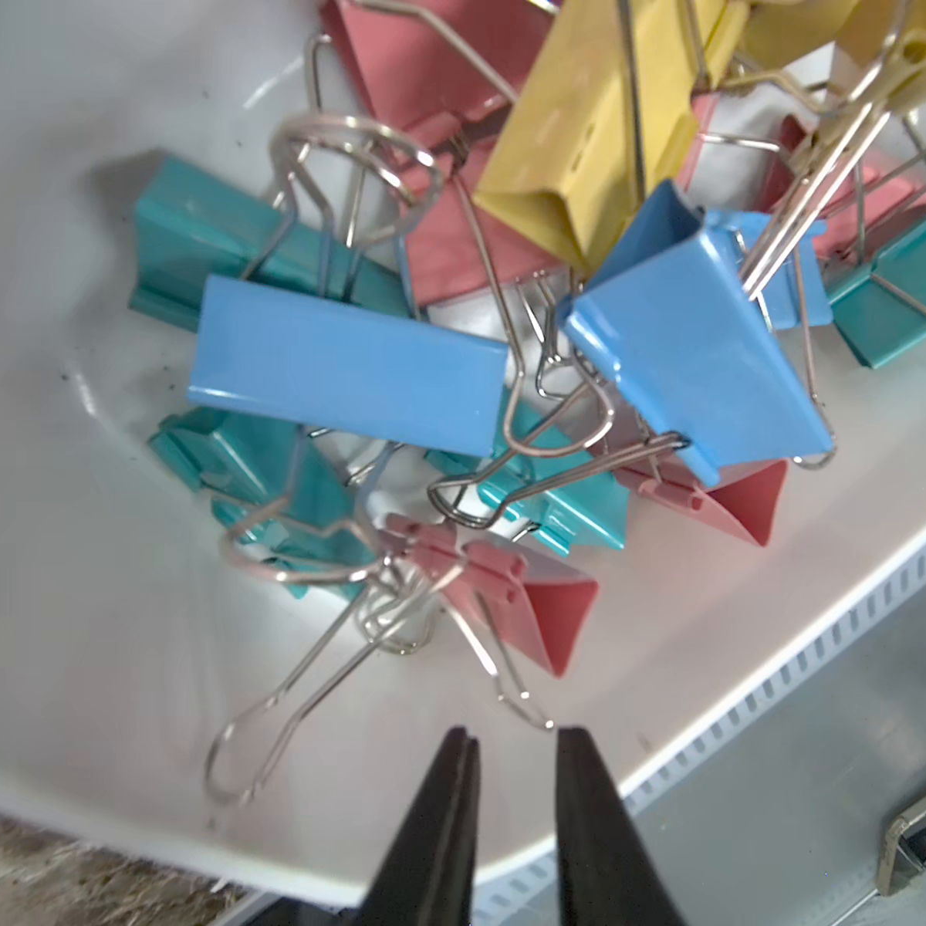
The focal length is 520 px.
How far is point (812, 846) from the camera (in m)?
0.39
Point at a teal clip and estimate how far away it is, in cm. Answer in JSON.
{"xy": [203, 226], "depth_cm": 8.4}
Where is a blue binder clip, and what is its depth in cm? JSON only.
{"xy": [666, 322], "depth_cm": 7.7}
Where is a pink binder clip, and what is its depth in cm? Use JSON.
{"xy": [424, 91], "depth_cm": 9.1}
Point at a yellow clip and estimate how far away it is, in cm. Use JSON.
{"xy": [558, 187], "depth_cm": 7.2}
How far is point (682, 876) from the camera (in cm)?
32.7
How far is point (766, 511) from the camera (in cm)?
12.1
